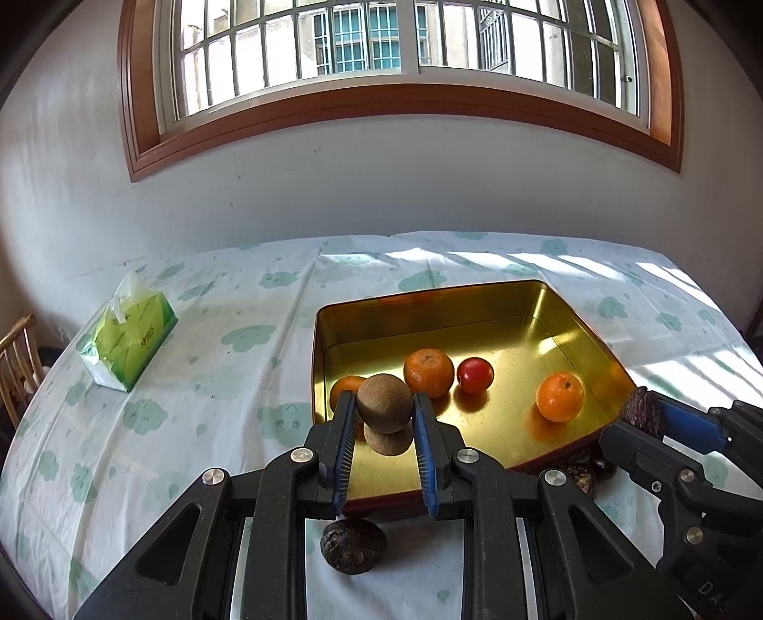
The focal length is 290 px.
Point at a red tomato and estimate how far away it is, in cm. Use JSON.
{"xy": [475, 373], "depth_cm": 22.2}
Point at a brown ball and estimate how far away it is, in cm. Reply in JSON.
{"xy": [385, 399], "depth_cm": 11.0}
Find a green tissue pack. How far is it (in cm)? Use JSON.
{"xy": [136, 321], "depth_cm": 26.4}
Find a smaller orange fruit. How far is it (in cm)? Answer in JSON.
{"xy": [560, 395], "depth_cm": 19.0}
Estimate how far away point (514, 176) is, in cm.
52.9
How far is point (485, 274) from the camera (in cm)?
38.5
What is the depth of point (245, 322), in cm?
32.9
